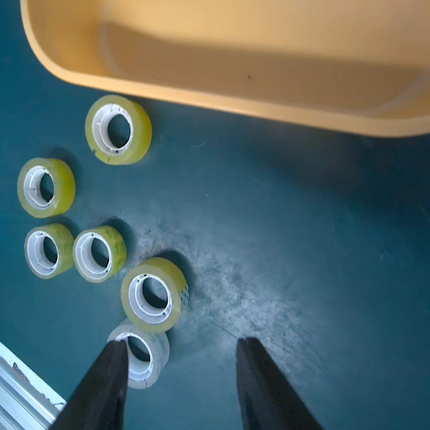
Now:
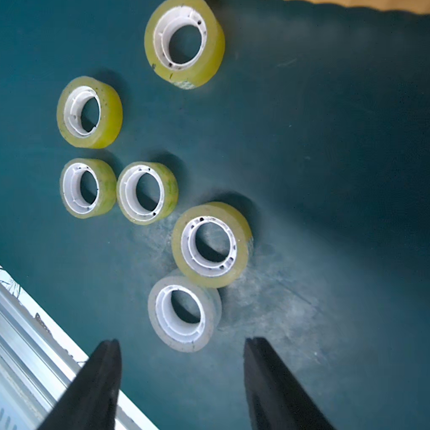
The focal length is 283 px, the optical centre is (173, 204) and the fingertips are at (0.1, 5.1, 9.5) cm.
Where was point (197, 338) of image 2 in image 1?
[148, 376]
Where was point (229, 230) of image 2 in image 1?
[165, 284]
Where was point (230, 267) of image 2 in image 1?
[169, 314]
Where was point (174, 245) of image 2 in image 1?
[123, 299]
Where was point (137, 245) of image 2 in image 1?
[96, 297]
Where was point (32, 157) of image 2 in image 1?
out of view
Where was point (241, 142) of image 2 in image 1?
[172, 208]
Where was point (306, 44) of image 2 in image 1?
[212, 130]
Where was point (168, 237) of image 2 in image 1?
[120, 290]
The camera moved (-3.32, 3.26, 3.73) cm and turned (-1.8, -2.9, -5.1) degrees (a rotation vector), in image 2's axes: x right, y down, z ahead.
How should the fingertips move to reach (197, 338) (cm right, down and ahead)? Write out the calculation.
Same point in image 1: (148, 376)
Lens distortion: small
Without the rotation = (148, 376) rotated by (1.8, 2.9, 5.1) degrees = (148, 361)
Shift in x = 148 - 197 = -49 px
Pixels from centre = 148 - 173 = -25 px
Depth = (focal length * move right - pixels from centre * move ahead) / shift = (283 * (-3.32) - (-25) * 3.73) / (-49) = (-939.56 - (-93.25)) / (-49) = -846.31 / (-49) = 17.3 cm
Right of the camera ≈ 1.5 cm
Down from the camera ≈ 7.6 cm
From the fingertips = (right, down, depth) - fingertips = (1.5, 7.6, 17.3) - (0.1, 5.1, 9.5) = (1.4, 2.5, 7.8) cm
If I closed now, would that point be between the fingertips? no
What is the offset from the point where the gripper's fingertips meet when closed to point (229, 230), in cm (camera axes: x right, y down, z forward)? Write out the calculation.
Same point in image 1: (165, 284)
Lens distortion: small
Without the rotation = (165, 284) rotated by (1.8, 2.9, 5.1) degrees = (173, 274)
Shift in x = 173 - 229 = -56 px
Pixels from centre = 173 - 173 = 0 px
Depth = (focal length * move right - pixels from centre * move ahead) / shift = (283 * (-3.32) - 0 * 3.73) / (-56) = (-939.56 - 0) / (-56) = -939.56 / (-56) = 16.8 cm
Right of the camera = (x - centre x) * depth / focal length = (229 - 173) * 16.8 / 283 = 3.3 cm
Down from the camera = (y - centre y) * depth / focal length = (230 - 204) * 16.8 / 283 = 1.5 cm
From the fingertips = (right, down, depth) - fingertips = (3.3, 1.5, 16.8) - (0.1, 5.1, 9.5) = (3.2, -3.6, 7.3) cm
If I closed now, would that point be between the fingertips? no
